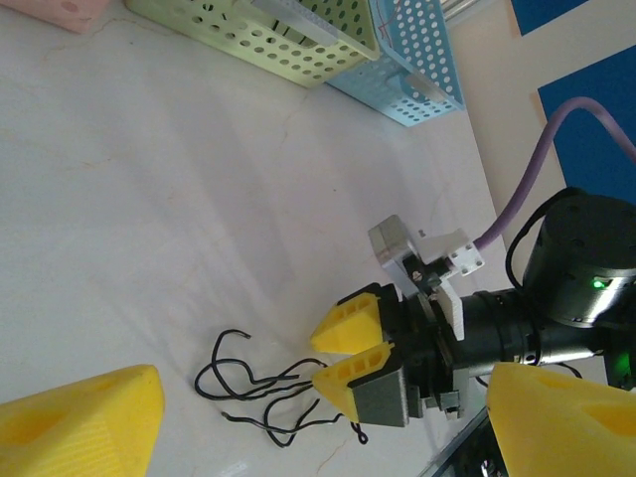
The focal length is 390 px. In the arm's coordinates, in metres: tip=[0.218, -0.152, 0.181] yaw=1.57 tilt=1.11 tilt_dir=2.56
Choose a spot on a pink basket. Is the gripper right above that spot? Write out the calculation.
Pink basket: at (74, 15)
Spot straight below the gripper: (87, 395)
Offset right in the picture ~ -0.057 m
Offset up in the picture ~ 0.205 m
Picture right, in the arm's axes = (cos(yaw), sin(yaw)) = (cos(1.57), sin(1.57)) = (0.001, 1.000)
Picture up, in the arm's axes = (-sin(yaw), cos(yaw)) = (-1.000, 0.001)
Move = offset right * picture right + offset up * picture up = -0.057 * (0.001, 1.000) + 0.205 * (-1.000, 0.001) = (-0.205, -0.057) m
Goal = tip + move = (0.218, -0.152) + (-0.205, -0.057) = (0.013, -0.209) m
Distance to move = sqrt((-0.205)**2 + (-0.057)**2) = 0.213 m
Lined up (within 0.02 m)? 0.213 >= 0.02, so no
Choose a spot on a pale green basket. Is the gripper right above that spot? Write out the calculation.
Pale green basket: at (310, 57)
Spot straight below the gripper: (87, 395)
Offset right in the picture ~ 0.110 m
Offset up in the picture ~ 0.279 m
Picture right, in the arm's axes = (cos(yaw), sin(yaw)) = (cos(1.57), sin(1.57)) = (0.001, 1.000)
Picture up, in the arm's axes = (-sin(yaw), cos(yaw)) = (-1.000, 0.001)
Move = offset right * picture right + offset up * picture up = 0.110 * (0.001, 1.000) + 0.279 * (-1.000, 0.001) = (-0.279, 0.110) m
Goal = tip + move = (0.218, -0.152) + (-0.279, 0.110) = (-0.061, -0.042) m
Distance to move = sqrt((-0.279)**2 + 0.110**2) = 0.300 m
Lined up (within 0.02 m)? 0.300 >= 0.02, so no
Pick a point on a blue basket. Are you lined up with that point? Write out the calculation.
Blue basket: at (411, 84)
Spot straight below the gripper: (87, 395)
Offset right in the picture ~ 0.238 m
Offset up in the picture ~ 0.315 m
Picture right, in the arm's axes = (cos(yaw), sin(yaw)) = (cos(1.57), sin(1.57)) = (0.001, 1.000)
Picture up, in the arm's axes = (-sin(yaw), cos(yaw)) = (-1.000, 0.001)
Move = offset right * picture right + offset up * picture up = 0.238 * (0.001, 1.000) + 0.315 * (-1.000, 0.001) = (-0.315, 0.238) m
Goal = tip + move = (0.218, -0.152) + (-0.315, 0.238) = (-0.097, 0.086) m
Distance to move = sqrt((-0.315)**2 + 0.238**2) = 0.395 m
Lined up (within 0.02 m)? 0.395 >= 0.02, so no
